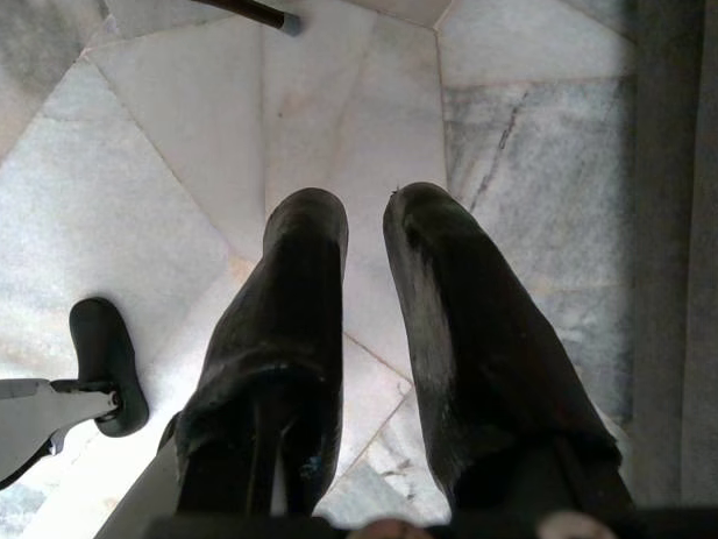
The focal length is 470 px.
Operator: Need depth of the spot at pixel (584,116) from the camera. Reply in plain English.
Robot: The spot at pixel (584,116) appears at a camera distance of 66.2 centimeters.
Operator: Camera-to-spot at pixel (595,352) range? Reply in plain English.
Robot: The depth at the spot at pixel (595,352) is 68.9 centimeters.
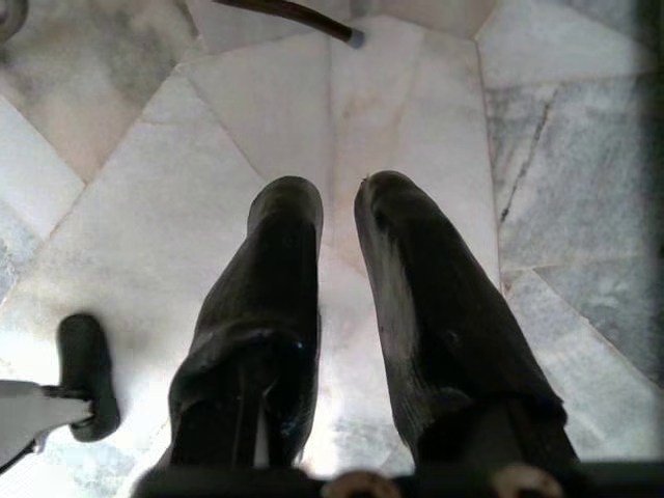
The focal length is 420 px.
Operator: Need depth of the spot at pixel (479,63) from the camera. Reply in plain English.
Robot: The spot at pixel (479,63) appears at a camera distance of 67.5 centimeters.
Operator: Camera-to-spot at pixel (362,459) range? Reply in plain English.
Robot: The depth at the spot at pixel (362,459) is 67.4 centimeters.
